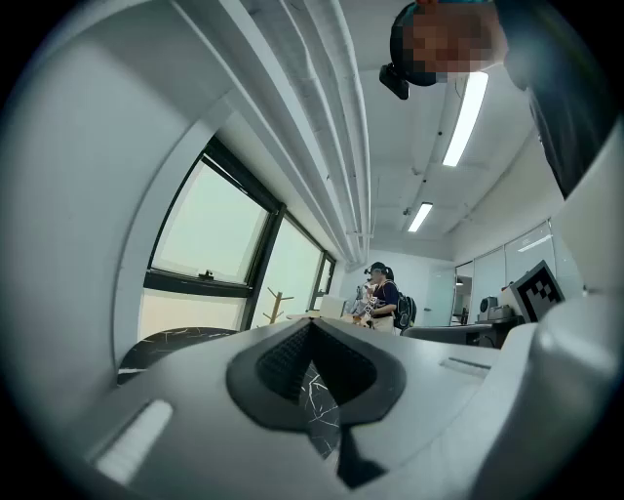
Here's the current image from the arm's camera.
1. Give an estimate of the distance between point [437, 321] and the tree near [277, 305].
Approximately 501 cm
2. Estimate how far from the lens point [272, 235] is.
Approximately 135 cm
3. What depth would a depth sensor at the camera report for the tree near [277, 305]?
Approximately 61 cm
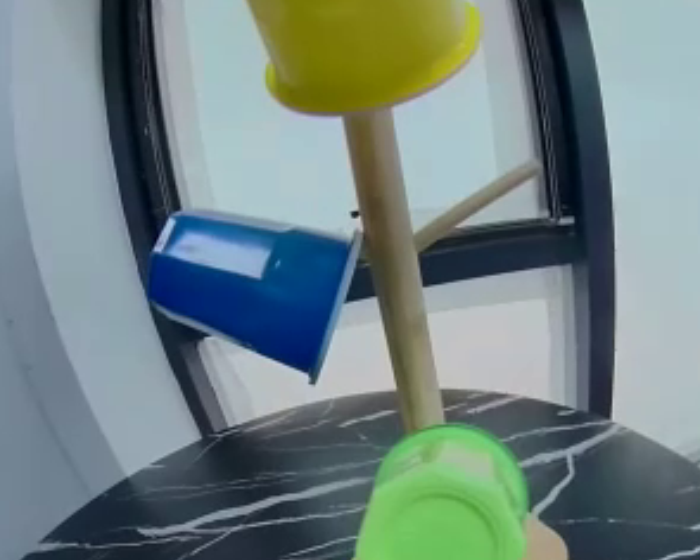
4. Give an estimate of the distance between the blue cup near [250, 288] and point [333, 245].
Approximately 4 cm
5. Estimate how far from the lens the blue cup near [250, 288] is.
Approximately 14 cm
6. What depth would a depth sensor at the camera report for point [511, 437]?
Approximately 33 cm
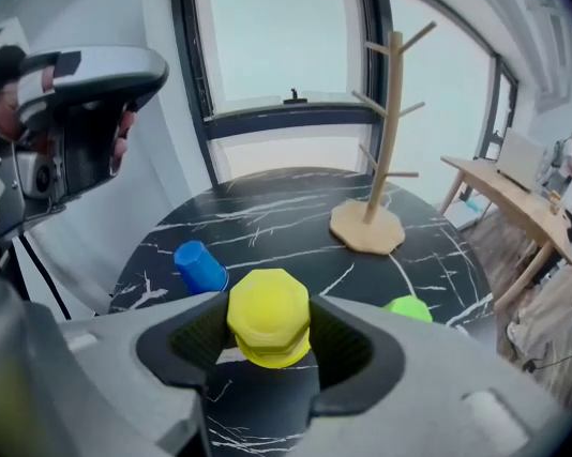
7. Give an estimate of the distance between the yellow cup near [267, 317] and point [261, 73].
Approximately 88 cm
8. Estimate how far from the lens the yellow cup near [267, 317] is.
Approximately 8 cm
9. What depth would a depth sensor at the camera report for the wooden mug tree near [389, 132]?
Approximately 20 cm
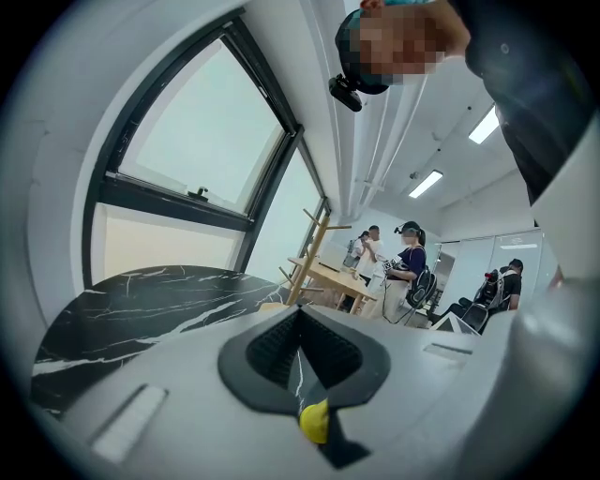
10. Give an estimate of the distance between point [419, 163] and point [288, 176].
Approximately 304 cm
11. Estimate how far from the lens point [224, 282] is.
Approximately 46 cm
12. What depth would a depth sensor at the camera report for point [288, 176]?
Approximately 130 cm
